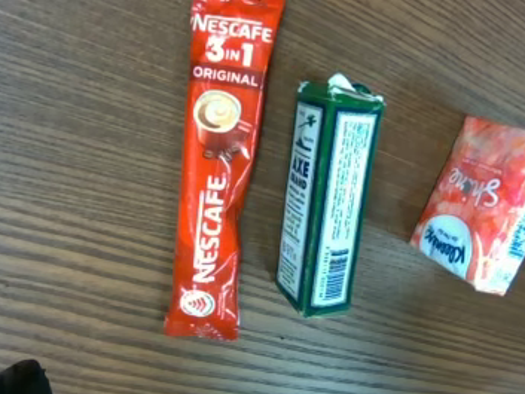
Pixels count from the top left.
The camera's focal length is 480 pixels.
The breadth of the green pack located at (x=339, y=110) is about 3.4 cm.
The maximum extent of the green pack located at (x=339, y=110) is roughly 9.9 cm.
